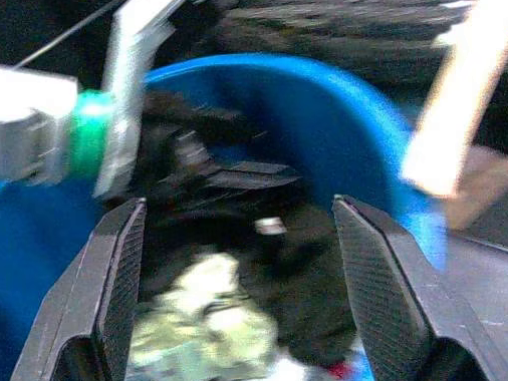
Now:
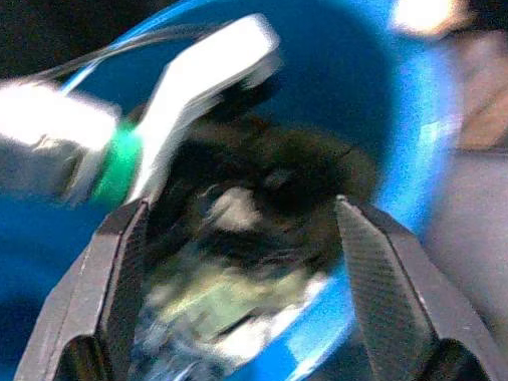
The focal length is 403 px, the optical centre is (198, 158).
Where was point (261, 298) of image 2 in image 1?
[228, 364]
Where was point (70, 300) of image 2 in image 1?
on the gripper
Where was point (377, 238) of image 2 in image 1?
on the gripper
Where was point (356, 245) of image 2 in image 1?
on the gripper
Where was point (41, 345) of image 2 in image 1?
on the gripper
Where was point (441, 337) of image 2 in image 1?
on the gripper
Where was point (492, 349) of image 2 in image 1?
on the gripper
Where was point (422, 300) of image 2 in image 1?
on the gripper
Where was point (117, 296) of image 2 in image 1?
on the gripper
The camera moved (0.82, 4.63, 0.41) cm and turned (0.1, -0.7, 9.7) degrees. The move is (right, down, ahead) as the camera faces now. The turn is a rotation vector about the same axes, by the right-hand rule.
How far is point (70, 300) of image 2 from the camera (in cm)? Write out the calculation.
In image 1: it moves with the camera, so can't triangulate
Estimated depth ≈ 7.2 cm
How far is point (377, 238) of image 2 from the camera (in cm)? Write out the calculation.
In image 1: it moves with the camera, so can't triangulate
Estimated depth ≈ 8.6 cm
